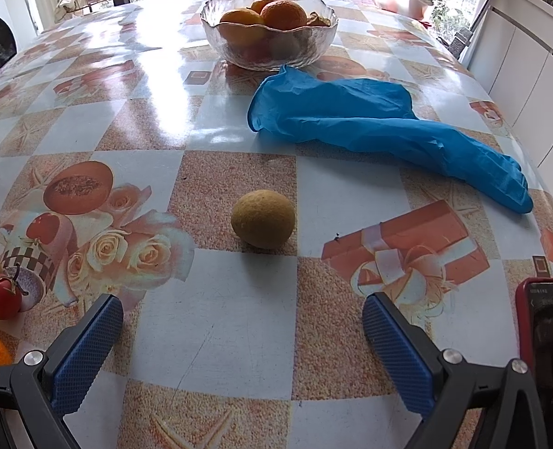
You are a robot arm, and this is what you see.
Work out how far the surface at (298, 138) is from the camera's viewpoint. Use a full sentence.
The camera is separated from the surface at (298, 138) by 6.4 in.
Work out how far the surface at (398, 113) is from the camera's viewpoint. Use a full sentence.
The camera is separated from the surface at (398, 113) by 7.2 in.
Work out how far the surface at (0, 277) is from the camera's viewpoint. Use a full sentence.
The camera is separated from the surface at (0, 277) by 3.4 in.
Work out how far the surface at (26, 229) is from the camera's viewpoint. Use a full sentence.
The camera is separated from the surface at (26, 229) by 4.7 in.
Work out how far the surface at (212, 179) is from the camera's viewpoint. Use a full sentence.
The camera is separated from the surface at (212, 179) by 5.9 in.
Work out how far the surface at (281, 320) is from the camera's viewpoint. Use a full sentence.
The camera is separated from the surface at (281, 320) by 4.4 in.
